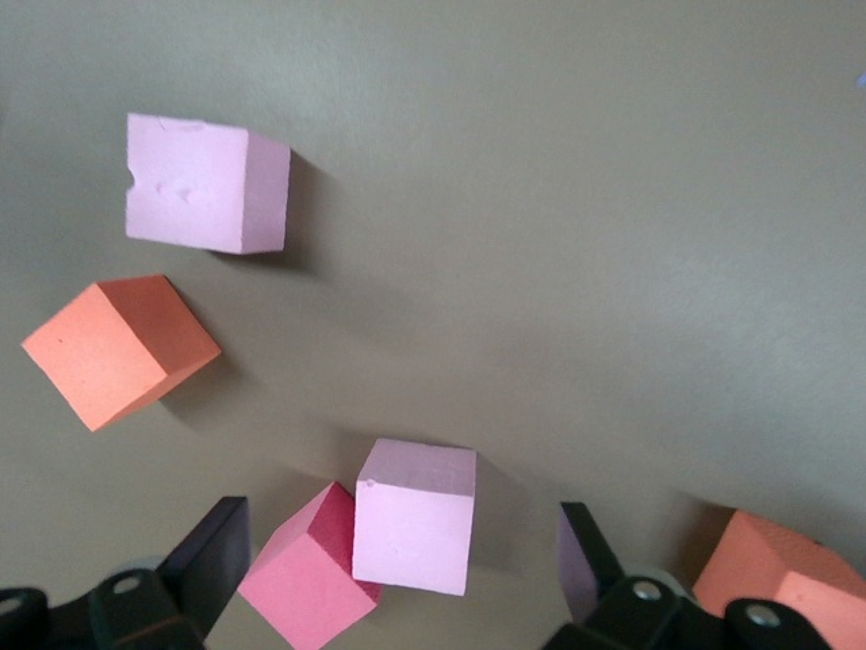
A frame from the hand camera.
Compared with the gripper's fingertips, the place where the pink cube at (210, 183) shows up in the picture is higher.
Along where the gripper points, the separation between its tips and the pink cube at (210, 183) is 10.4 centimetres.
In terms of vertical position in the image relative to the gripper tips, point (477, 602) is further down.
